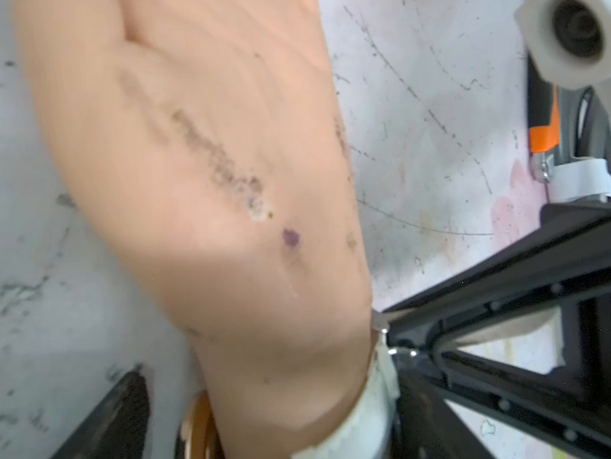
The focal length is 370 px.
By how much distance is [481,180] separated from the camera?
233mm

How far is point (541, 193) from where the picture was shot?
0.985ft

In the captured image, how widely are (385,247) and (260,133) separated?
0.340 ft

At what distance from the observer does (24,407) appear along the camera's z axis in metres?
0.081

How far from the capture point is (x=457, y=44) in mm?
215

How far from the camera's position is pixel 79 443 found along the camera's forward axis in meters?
0.072

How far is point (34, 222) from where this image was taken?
0.262ft

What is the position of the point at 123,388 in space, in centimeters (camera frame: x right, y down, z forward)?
(-4.3, 3.5, 8.7)

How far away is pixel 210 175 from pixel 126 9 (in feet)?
0.125

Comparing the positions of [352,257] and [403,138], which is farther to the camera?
[403,138]

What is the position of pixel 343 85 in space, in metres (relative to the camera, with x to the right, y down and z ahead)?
(0.015, -0.056, 0.149)

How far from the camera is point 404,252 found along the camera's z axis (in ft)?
0.586

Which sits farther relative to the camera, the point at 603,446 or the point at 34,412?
the point at 603,446

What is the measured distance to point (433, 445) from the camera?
0.081 meters

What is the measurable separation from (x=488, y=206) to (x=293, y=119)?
190 mm

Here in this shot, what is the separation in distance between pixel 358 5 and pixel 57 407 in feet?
0.552

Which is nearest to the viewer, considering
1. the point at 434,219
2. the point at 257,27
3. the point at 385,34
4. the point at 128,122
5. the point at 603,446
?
the point at 128,122

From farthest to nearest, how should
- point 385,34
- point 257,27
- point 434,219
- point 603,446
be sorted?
point 434,219
point 385,34
point 603,446
point 257,27

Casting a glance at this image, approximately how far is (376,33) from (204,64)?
4.59 inches

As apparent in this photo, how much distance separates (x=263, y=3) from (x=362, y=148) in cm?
7.9

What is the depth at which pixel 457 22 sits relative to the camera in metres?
0.215

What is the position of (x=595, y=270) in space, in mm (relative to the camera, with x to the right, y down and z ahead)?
(72, 9, 101)
